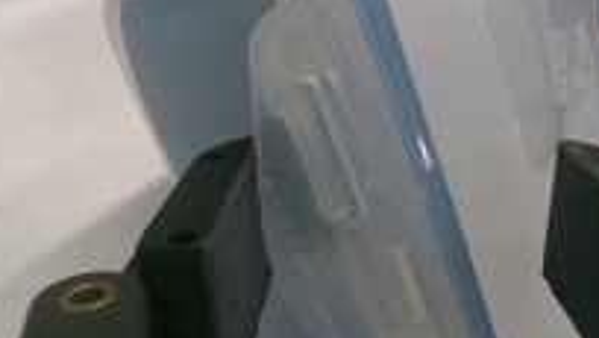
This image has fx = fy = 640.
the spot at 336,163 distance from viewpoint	9.9 centimetres.
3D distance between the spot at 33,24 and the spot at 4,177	5.3 centimetres.
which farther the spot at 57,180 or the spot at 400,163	The spot at 57,180.
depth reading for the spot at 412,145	9.2 centimetres.
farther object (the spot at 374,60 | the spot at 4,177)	The spot at 4,177.
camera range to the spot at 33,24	19.5 centimetres.
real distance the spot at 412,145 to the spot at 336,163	1.3 centimetres.
